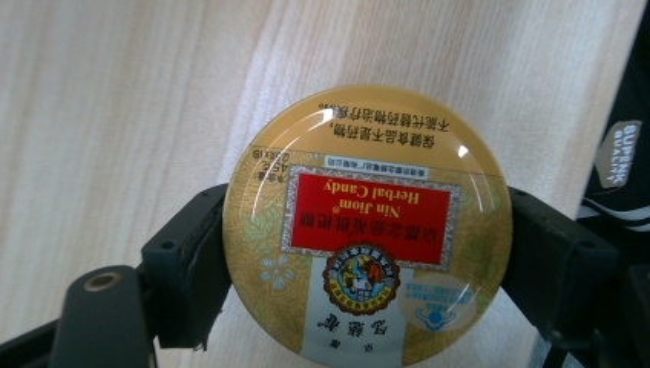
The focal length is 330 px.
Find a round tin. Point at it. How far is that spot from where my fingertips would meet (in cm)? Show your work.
Where the fingertips would meet: at (353, 206), depth ≈ 11.4 cm
Round tin: at (368, 218), depth ≈ 7.0 cm
Forward = object depth - fingertip depth = 7.0 - 11.4 = -4.4 cm
Right of the fingertips ≈ 0.0 cm
Down from the fingertips ≈ 0.0 cm
Straight-line distance = √(forward² + right² + down²) = √((-4.4)² + 0.0² + 0.0²) = 4.4 cm
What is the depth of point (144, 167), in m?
0.112
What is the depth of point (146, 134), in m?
0.111
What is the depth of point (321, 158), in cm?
7.0
